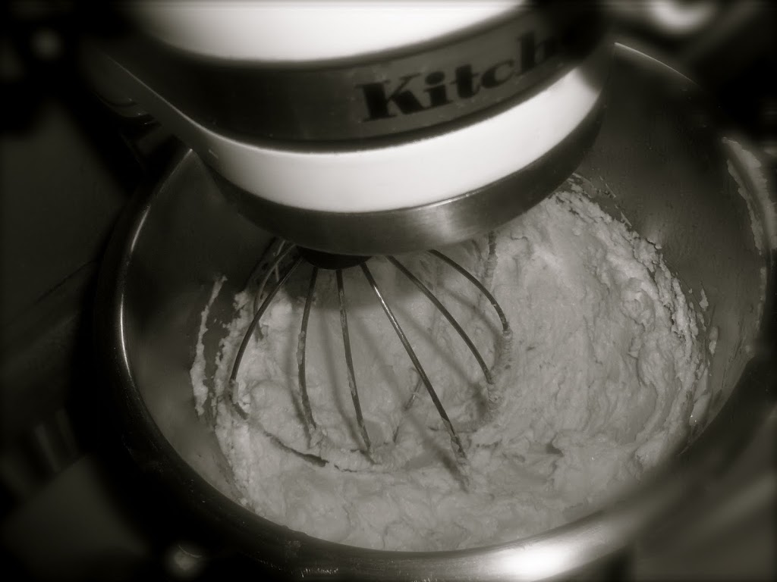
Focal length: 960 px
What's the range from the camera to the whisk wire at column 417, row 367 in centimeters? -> 35
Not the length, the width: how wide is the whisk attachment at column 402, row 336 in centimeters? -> 10
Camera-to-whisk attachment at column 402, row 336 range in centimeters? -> 35
